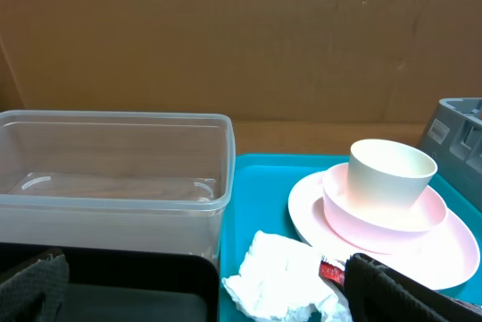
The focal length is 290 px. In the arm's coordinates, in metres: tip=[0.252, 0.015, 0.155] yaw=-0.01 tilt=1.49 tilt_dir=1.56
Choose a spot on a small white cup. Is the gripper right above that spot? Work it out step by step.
Small white cup: at (390, 174)
Spot straight below the gripper: below the picture
Offset right in the picture ≈ 0.169 m
Offset up in the picture ≈ 0.158 m
Picture right, in the arm's axes = (cos(yaw), sin(yaw)) = (cos(-0.01), sin(-0.01)) = (1.000, -0.010)
Picture up, in the arm's axes = (-sin(yaw), cos(yaw)) = (0.010, 1.000)
Move = offset right × picture right + offset up × picture up = 0.169 × (1.000, -0.010) + 0.158 × (0.010, 1.000) = (0.171, 0.156) m
New position = tip + move = (0.252, 0.015) + (0.171, 0.156) = (0.423, 0.171) m
Distance to move = √(0.171² + 0.156²) = 0.231 m
Lined up (within 0.02 m)? 0.231 ≥ 0.02, so no
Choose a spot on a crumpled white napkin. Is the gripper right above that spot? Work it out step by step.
Crumpled white napkin: at (276, 275)
Spot straight below the gripper: below the picture
Offset right in the picture ≈ 0.058 m
Offset up in the picture ≈ 0.092 m
Picture right, in the arm's axes = (cos(yaw), sin(yaw)) = (cos(-0.01), sin(-0.01)) = (1.000, -0.010)
Picture up, in the arm's axes = (-sin(yaw), cos(yaw)) = (0.010, 1.000)
Move = offset right × picture right + offset up × picture up = 0.058 × (1.000, -0.010) + 0.092 × (0.010, 1.000) = (0.059, 0.091) m
New position = tip + move = (0.252, 0.015) + (0.059, 0.091) = (0.311, 0.106) m
Distance to move = √(0.059² + 0.091²) = 0.108 m
Lined up (within 0.02 m)? 0.108 ≥ 0.02, so no
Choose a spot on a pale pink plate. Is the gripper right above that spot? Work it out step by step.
Pale pink plate: at (448, 255)
Spot straight below the gripper: below the picture
Offset right in the picture ≈ 0.242 m
Offset up in the picture ≈ 0.133 m
Picture right, in the arm's axes = (cos(yaw), sin(yaw)) = (cos(-0.01), sin(-0.01)) = (1.000, -0.010)
Picture up, in the arm's axes = (-sin(yaw), cos(yaw)) = (0.010, 1.000)
Move = offset right × picture right + offset up × picture up = 0.242 × (1.000, -0.010) + 0.133 × (0.010, 1.000) = (0.243, 0.131) m
New position = tip + move = (0.252, 0.015) + (0.243, 0.131) = (0.495, 0.146) m
Distance to move = √(0.243² + 0.131²) = 0.276 m
Lined up (within 0.02 m)? 0.276 ≥ 0.02, so no
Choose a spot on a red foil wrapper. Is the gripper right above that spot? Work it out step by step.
Red foil wrapper: at (331, 270)
Spot straight below the gripper: below the picture
Offset right in the picture ≈ 0.105 m
Offset up in the picture ≈ 0.096 m
Picture right, in the arm's axes = (cos(yaw), sin(yaw)) = (cos(-0.01), sin(-0.01)) = (1.000, -0.010)
Picture up, in the arm's axes = (-sin(yaw), cos(yaw)) = (0.010, 1.000)
Move = offset right × picture right + offset up × picture up = 0.105 × (1.000, -0.010) + 0.096 × (0.010, 1.000) = (0.106, 0.095) m
New position = tip + move = (0.252, 0.015) + (0.106, 0.095) = (0.358, 0.110) m
Distance to move = √(0.106² + 0.095²) = 0.142 m
Lined up (within 0.02 m)? 0.142 ≥ 0.02, so no
